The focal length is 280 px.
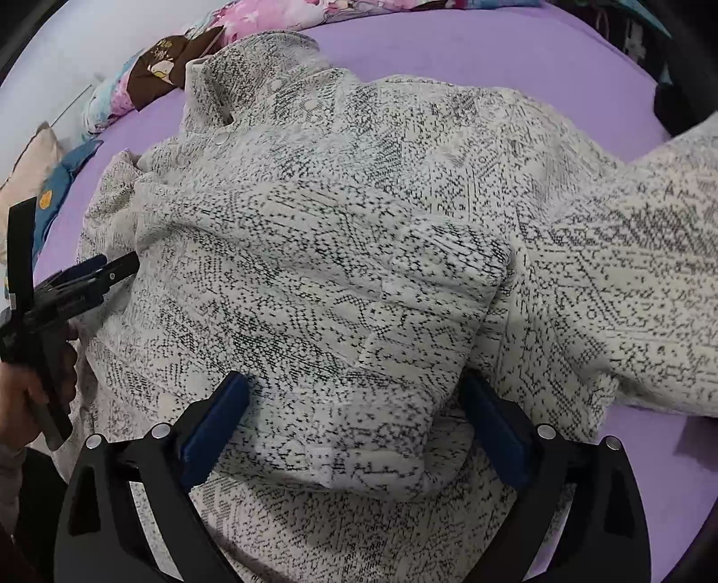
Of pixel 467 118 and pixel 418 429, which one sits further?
pixel 467 118

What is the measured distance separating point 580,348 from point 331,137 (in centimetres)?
17.9

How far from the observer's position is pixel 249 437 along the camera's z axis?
0.315 feet

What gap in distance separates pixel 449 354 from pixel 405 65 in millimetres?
331

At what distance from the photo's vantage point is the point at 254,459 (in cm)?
9.2

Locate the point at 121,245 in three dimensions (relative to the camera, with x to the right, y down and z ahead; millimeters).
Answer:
(-212, -50, 181)

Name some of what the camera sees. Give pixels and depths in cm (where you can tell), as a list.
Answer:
- floral pillows (269, 14)
- speckled cream-and-black fleece pullover (341, 233): 10.1 cm

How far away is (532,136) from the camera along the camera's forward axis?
11.2 centimetres

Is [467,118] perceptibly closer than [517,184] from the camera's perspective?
No

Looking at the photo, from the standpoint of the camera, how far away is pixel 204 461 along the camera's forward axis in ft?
0.215

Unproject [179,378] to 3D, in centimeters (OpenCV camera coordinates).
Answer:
(-9.2, 4.1, 12.0)

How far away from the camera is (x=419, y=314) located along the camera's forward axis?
0.095m

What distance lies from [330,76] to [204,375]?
261 mm

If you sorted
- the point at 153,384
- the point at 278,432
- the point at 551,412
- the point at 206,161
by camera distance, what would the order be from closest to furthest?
the point at 551,412 → the point at 278,432 → the point at 153,384 → the point at 206,161

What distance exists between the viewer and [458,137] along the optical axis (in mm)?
133

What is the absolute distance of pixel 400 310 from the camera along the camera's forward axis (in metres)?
0.097

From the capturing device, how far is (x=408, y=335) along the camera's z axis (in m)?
0.096

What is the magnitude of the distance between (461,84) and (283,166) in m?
0.205
